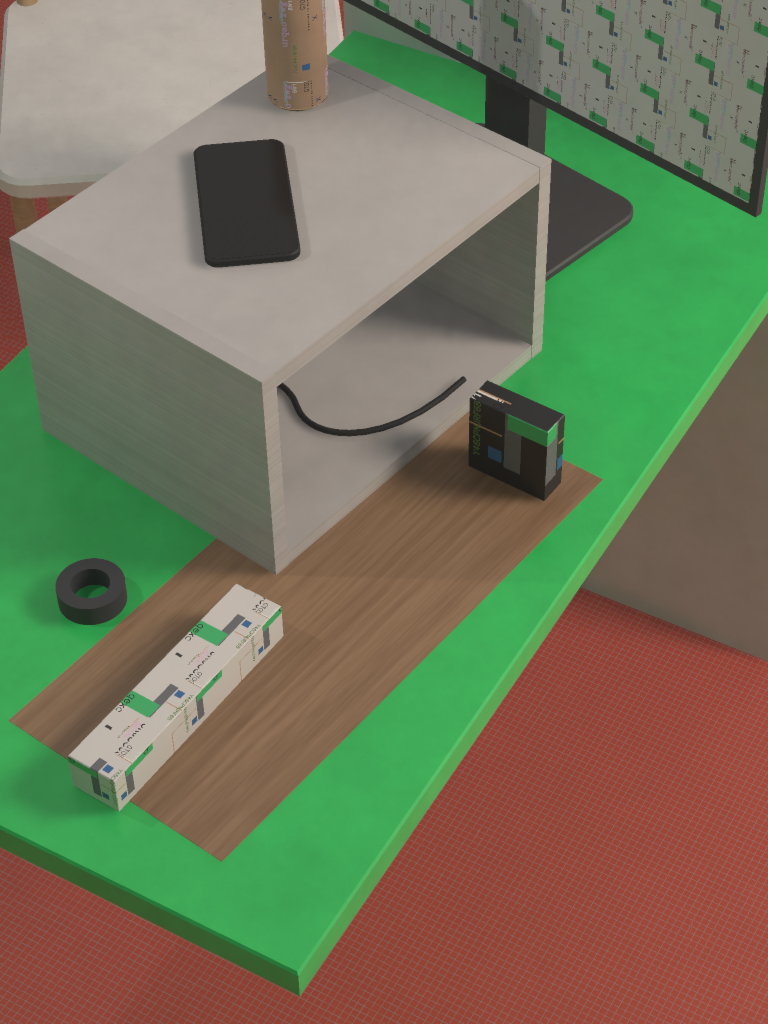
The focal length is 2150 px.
Which sits closer to the camera, the phone at x=245, y=203 or the surface at x=530, y=129, in this frame? Answer in a sentence.
I'd say the phone at x=245, y=203.

Which sits closer to the camera, the box at x=516, y=440 or the surface at x=511, y=766, in this frame? Answer in a sentence.
I'd say the box at x=516, y=440.

Which sits closer to the camera, the surface at x=134, y=471 or the surface at x=0, y=364, in this frame? Answer in a sentence.
I'd say the surface at x=134, y=471.

Where along the depth axis is the surface at x=415, y=261, counting from the camera? Answer in a sentence.
That's 5.6 ft.

Give the depth of the surface at x=167, y=809 relative to the camera. Answer in a sentence.
I'd estimate 5.2 ft.

